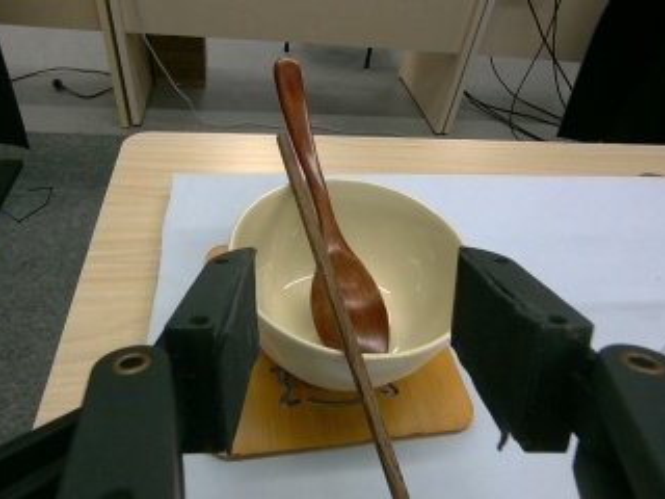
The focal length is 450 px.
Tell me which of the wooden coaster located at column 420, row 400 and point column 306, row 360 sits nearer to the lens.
Point column 306, row 360, by the look of it.
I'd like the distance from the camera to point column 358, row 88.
208.9 cm or so.
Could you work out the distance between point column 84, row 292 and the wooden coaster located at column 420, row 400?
roughly 22.2 cm
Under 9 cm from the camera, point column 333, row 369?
Nope.
